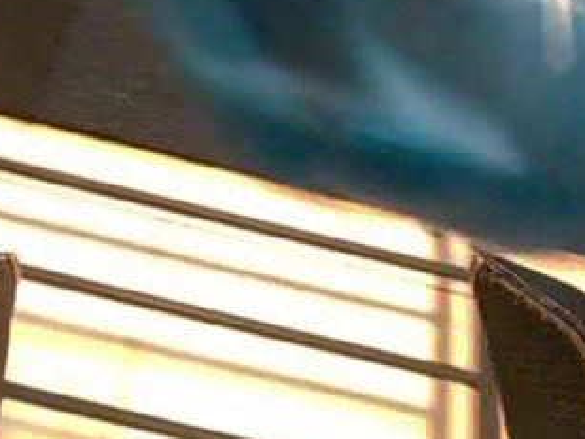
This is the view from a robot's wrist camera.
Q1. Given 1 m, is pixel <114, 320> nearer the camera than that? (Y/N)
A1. Y.

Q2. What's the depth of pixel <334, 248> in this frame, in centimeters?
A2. Somewhere near 84.4 cm.

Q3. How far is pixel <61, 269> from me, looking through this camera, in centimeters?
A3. 74.9 cm from the camera.

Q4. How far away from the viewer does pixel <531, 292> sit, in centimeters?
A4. It's roughly 10.3 cm from the lens.

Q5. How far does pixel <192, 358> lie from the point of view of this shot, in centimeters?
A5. About 74.8 cm.

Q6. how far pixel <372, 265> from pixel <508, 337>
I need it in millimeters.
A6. It comes to 756 mm.

